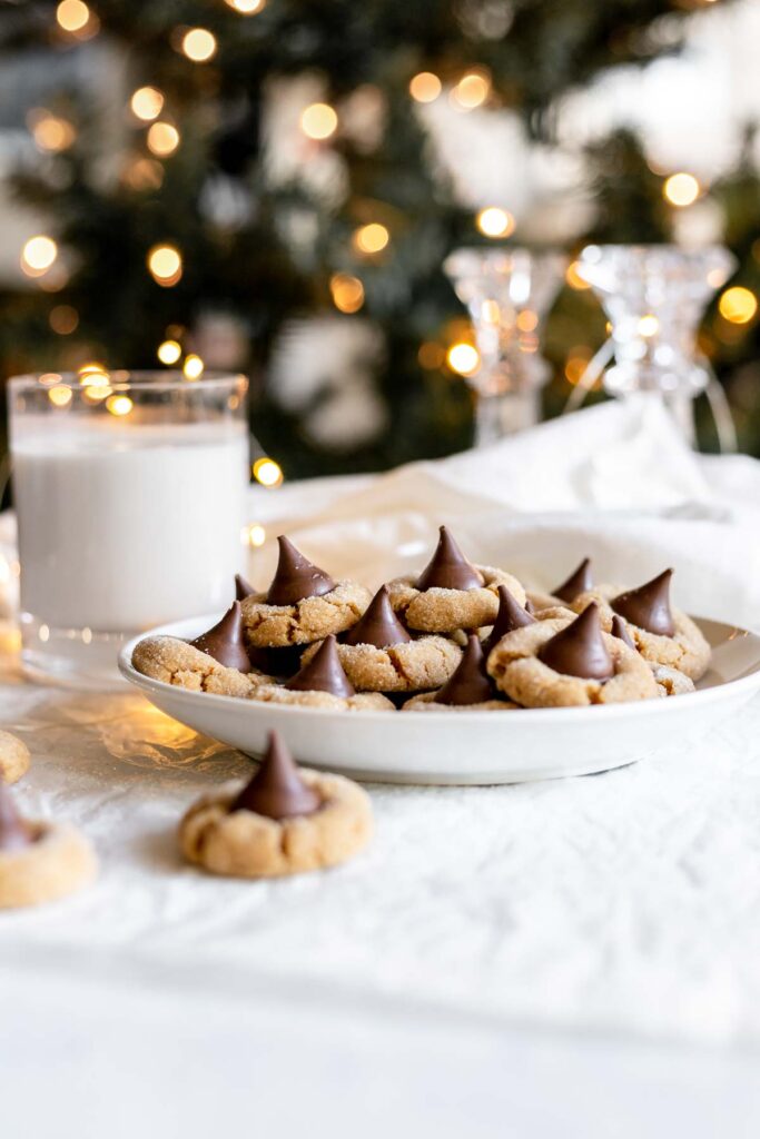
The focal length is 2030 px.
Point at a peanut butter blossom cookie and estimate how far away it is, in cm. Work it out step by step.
Pixel: (277, 821)
Edges: (181, 838), (371, 808)
Size in the image = √((371 − 181)² + (838 − 808)²) = 192 px
True size ≈ 4.7 cm
Distance = focal length × true size / size in the image = 2030 × 4.7 / 192 = 49.7 cm
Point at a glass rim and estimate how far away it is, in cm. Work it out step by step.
Pixel: (129, 379)
Edges: (8, 382), (247, 379)
Size in the image = √((247 − 8)² + (382 − 379)²) = 239 px
True size ≈ 8.1 cm
Distance = focal length × true size / size in the image = 2030 × 8.1 / 239 = 68.8 cm
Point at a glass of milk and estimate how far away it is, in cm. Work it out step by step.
Pixel: (124, 508)
Edges: (73, 683), (161, 372)
Size in the image = √((161 − 73)² + (683 − 372)²) = 323 px
True size ≈ 10.8 cm
Distance = focal length × true size / size in the image = 2030 × 10.8 / 323 = 67.9 cm
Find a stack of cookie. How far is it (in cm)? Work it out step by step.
Pixel: (437, 641)
Edges: (137, 650), (702, 641)
Size in the image = √((702 − 137)² + (650 − 641)²) = 565 px
True size ≈ 15.9 cm
Distance = focal length × true size / size in the image = 2030 × 15.9 / 565 = 57.1 cm
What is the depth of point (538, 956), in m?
0.47
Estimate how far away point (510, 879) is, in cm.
50.0
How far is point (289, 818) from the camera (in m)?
0.50
